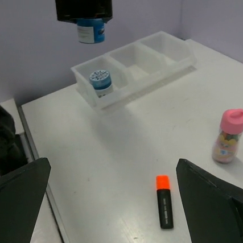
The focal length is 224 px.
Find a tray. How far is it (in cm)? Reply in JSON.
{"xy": [161, 77], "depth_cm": 68.3}
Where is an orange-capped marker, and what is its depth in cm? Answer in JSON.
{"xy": [164, 200], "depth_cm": 42.4}
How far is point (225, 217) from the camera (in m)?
0.080
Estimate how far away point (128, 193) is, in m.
0.461
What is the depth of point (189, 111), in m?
0.607
